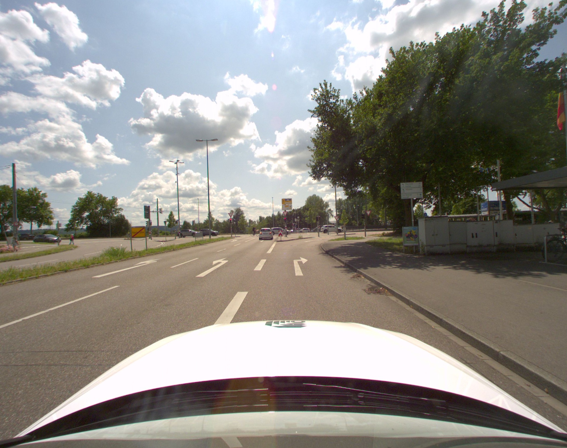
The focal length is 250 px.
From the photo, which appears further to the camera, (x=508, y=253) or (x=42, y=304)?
(x=508, y=253)

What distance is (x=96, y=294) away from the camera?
5.63m

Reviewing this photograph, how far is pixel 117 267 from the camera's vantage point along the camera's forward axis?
9.82m

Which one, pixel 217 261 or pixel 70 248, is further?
pixel 70 248

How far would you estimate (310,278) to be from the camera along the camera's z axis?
23.7 ft

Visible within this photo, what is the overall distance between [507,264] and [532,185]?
2795 millimetres

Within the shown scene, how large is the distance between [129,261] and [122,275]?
415 centimetres

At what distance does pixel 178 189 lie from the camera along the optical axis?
150 feet

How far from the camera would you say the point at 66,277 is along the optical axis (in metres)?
7.73

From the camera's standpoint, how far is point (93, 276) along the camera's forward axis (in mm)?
7934

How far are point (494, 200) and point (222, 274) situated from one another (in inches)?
1886

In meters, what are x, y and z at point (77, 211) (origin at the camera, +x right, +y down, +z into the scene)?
(-61.55, -3.52, 72.78)

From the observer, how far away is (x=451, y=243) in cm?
1043

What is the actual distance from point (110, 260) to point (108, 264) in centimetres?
67

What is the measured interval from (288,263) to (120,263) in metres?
7.59

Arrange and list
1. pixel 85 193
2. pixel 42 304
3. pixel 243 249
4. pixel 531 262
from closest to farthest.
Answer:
pixel 42 304 → pixel 531 262 → pixel 243 249 → pixel 85 193

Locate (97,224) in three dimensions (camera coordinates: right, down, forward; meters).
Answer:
(-58.34, 0.07, 76.33)

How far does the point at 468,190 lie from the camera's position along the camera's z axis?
34.5 meters

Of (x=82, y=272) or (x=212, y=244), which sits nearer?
(x=82, y=272)

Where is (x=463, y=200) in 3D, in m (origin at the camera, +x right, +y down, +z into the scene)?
(25.00, -3.23, 34.21)

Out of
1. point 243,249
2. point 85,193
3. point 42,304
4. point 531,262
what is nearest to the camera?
point 42,304

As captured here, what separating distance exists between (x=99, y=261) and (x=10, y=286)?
416 cm

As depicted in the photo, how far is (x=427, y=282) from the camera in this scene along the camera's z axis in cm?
594
